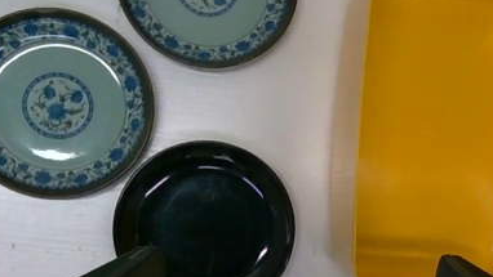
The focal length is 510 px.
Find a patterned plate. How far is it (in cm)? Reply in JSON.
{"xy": [52, 97], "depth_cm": 40.8}
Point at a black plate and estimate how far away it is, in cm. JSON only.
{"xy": [207, 202], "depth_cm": 43.2}
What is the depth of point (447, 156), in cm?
48.7
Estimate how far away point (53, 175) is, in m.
0.408
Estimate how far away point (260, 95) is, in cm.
44.7
